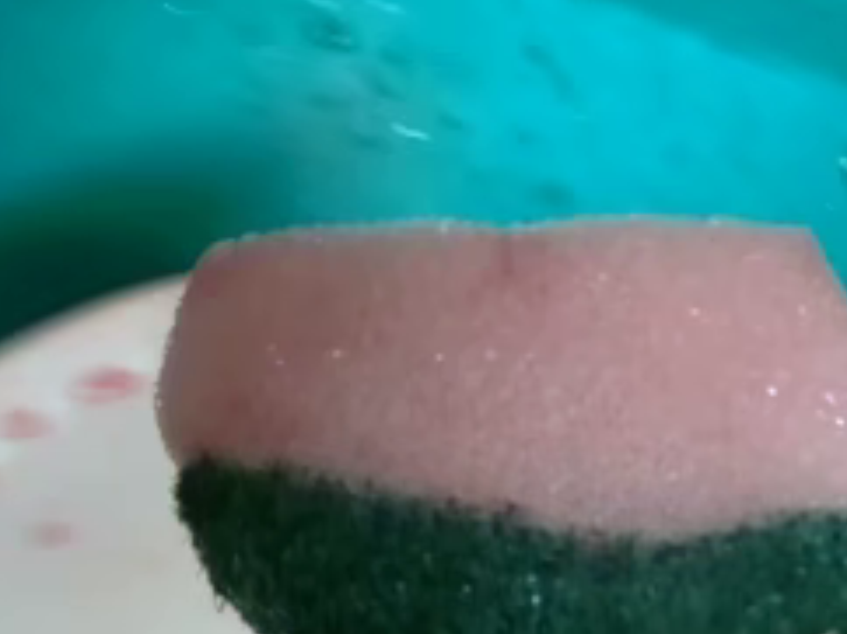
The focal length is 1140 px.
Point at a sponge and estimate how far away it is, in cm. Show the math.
Position in the image: (544, 439)
Edge pixels: (246, 618), (826, 272)
Apparent span = √((826 - 246)² + (618 - 272)²) = 675 px
True span ≈ 4.9 cm
Distance = focal length × true span / apparent span = 1140 × 4.9 / 675 = 8.3 cm
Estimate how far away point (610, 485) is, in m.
0.07
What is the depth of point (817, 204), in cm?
21.0
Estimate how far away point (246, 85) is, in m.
0.18
